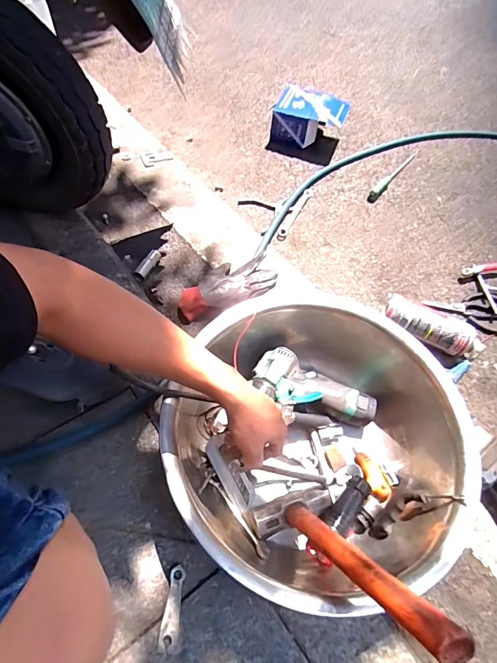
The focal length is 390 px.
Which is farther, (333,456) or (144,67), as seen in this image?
(144,67)

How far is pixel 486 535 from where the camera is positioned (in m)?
0.60

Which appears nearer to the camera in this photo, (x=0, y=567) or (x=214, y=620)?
(x=0, y=567)

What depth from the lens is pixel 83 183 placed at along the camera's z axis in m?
0.70

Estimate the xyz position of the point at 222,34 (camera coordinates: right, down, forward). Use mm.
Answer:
(-97, -1103, 1446)

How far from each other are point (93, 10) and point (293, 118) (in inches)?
39.66

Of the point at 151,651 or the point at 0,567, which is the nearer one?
the point at 0,567

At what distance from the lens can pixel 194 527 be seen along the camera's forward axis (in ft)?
1.52

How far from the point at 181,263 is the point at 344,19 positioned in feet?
4.85

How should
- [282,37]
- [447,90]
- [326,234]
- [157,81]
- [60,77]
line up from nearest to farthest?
[60,77] → [326,234] → [157,81] → [447,90] → [282,37]

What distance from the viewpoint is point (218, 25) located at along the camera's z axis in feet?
4.88

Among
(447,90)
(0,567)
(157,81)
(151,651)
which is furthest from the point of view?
(447,90)

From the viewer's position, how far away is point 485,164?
3.763 ft

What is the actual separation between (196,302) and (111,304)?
39.3 centimetres

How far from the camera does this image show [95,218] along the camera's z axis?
0.88m

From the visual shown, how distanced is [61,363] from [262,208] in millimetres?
593

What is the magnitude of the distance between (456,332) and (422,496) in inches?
12.83

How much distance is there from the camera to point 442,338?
2.430 ft

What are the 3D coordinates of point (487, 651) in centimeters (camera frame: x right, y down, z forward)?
(31.3, 42.1, 52.9)

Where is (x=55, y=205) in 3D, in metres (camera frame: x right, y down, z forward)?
(-0.381, -0.249, 0.754)

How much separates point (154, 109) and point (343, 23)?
99.6cm

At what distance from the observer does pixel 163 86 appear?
1199mm

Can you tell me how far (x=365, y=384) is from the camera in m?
0.72
